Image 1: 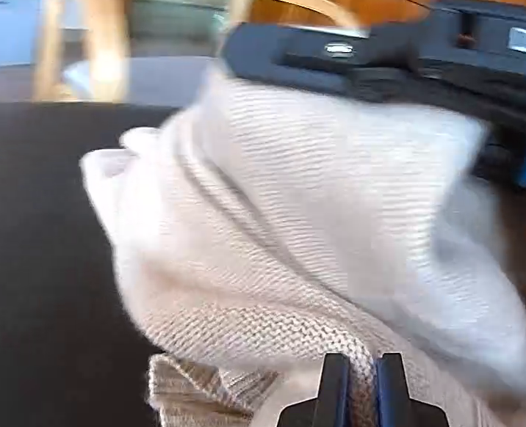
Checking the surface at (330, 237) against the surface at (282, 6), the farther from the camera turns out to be the surface at (282, 6).
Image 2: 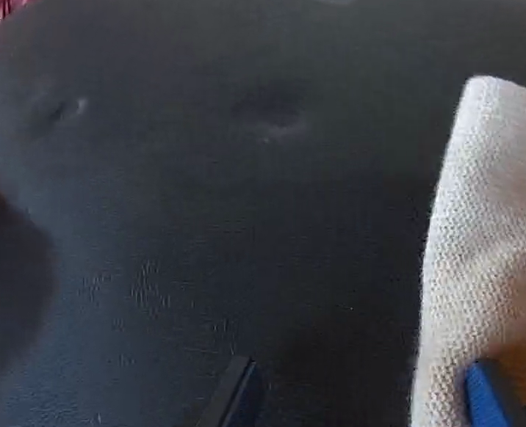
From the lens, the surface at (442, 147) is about 0.200 metres away.
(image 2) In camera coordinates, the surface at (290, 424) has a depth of 0.133 metres.
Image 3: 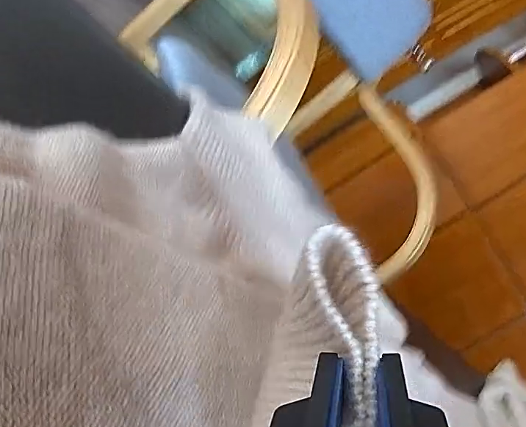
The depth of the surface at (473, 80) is 2.027 metres.
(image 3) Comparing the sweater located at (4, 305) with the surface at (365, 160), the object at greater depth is the surface at (365, 160).
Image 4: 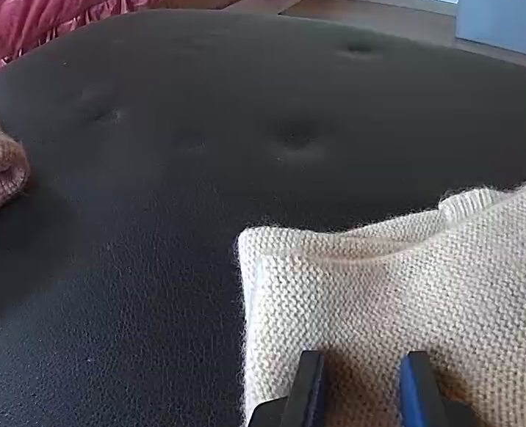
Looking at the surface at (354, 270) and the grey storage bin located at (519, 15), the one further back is the grey storage bin located at (519, 15).
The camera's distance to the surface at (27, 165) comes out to 0.223 metres.
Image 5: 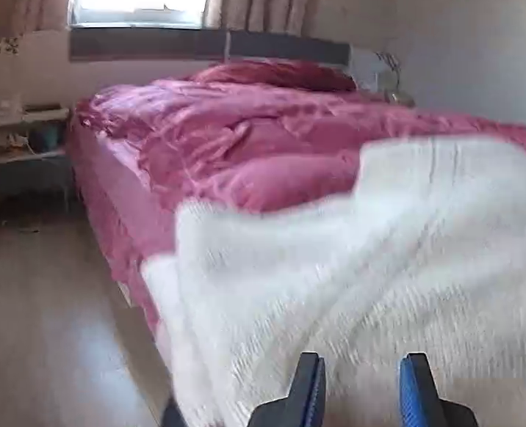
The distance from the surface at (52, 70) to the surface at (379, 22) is 2.037 metres.
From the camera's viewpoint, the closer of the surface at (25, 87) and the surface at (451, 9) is the surface at (25, 87).
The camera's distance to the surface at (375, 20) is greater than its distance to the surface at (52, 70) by 0.838 metres.
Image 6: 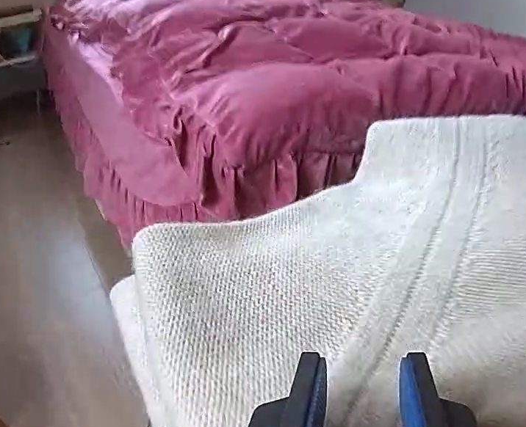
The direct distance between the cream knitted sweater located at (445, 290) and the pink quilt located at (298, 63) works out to 0.622 metres.
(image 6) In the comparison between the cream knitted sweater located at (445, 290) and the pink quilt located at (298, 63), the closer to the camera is the cream knitted sweater.
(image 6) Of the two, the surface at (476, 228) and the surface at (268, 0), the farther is the surface at (268, 0).
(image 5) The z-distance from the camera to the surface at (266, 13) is 2.537 metres.
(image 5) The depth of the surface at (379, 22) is 2.763 metres.
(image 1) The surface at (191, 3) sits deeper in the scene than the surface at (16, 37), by 1.575 metres.
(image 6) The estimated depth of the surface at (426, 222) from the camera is 0.161 metres.
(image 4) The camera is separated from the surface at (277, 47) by 0.330 metres.
